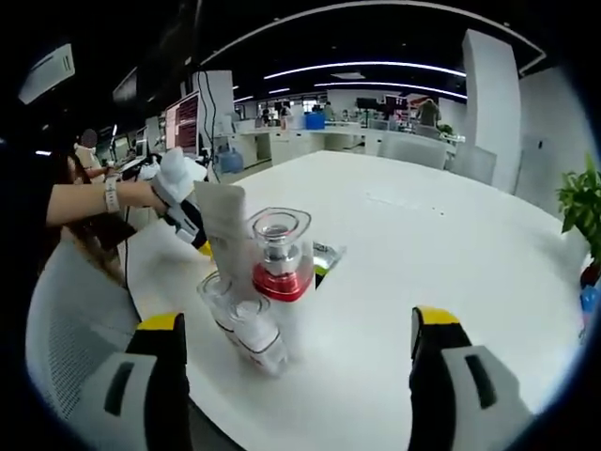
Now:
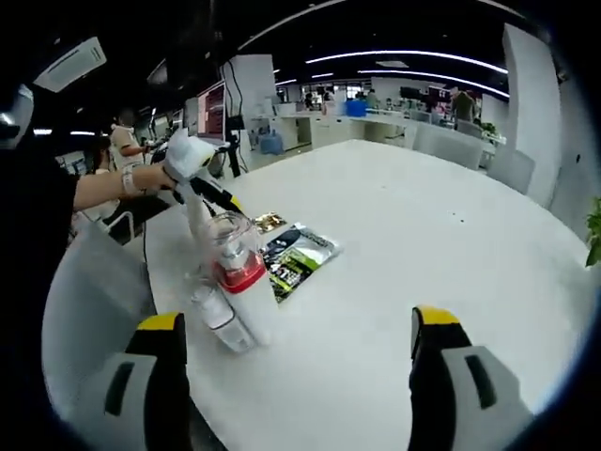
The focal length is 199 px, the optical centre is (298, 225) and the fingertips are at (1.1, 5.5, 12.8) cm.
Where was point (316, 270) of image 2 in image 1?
[325, 275]
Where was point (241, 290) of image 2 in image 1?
[295, 298]
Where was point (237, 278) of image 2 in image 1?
[290, 284]
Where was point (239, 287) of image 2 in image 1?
[293, 295]
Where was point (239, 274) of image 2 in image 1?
[293, 279]
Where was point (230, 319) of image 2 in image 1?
[277, 335]
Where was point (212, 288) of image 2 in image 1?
[256, 302]
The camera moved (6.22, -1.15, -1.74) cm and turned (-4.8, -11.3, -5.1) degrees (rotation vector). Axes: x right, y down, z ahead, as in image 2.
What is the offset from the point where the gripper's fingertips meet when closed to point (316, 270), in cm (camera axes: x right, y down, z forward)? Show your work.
In image 1: (325, 275)
Lens distortion: small
Corrected for the turn = (325, 275) rotated by (4.8, 11.3, 5.1) degrees = (362, 263)
Disparity in x = 362 - 316 = 46 px
Pixels from centre = 362 - 298 = 64 px
Depth = (focal length · move right - pixels from centre · move ahead) / disparity = (199 · 6.22 - 64 · (-1.74)) / 46 = (1237.78 - (-111.36)) / 46 = 1349.14 / 46 = 29.3 cm
Right of the camera ≈ 2.7 cm
Down from the camera ≈ 6.8 cm
From the fingertips = (right, down, depth) - fingertips = (2.7, 6.8, 29.3) - (1.1, 5.5, 12.8) = (1.6, 1.3, 16.5) cm
Between the fingers? no
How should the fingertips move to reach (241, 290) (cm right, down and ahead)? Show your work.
In image 1: (295, 298)
Lens distortion: small
Corrected for the turn = (295, 298) rotated by (4.8, 11.3, 5.1) degrees = (328, 282)
Disparity in x = 328 - 241 = 87 px
Pixels from centre = 328 - 298 = 30 px
Depth = (focal length · move right - pixels from centre · move ahead) / disparity = (199 · 6.22 - 30 · (-1.74)) / 87 = (1237.78 - (-52.2)) / 87 = 1289.98 / 87 = 14.8 cm
Right of the camera ≈ -4.5 cm
Down from the camera ≈ 5.3 cm
From the fingertips = (right, down, depth) - fingertips = (-4.5, 5.3, 14.8) - (1.1, 5.5, 12.8) = (-5.6, -0.2, 2.0) cm
Between the fingers? no
